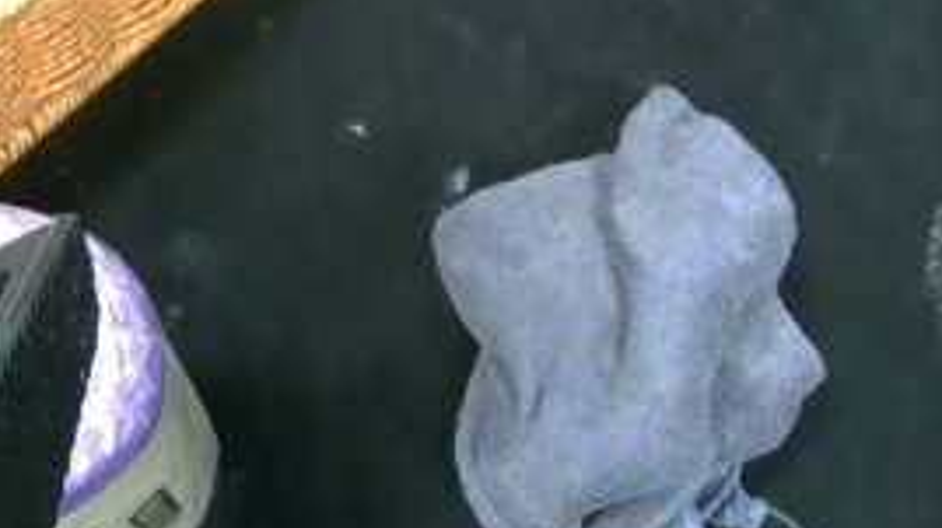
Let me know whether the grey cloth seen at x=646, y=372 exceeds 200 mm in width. No.
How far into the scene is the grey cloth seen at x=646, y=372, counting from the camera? 26.7 cm.
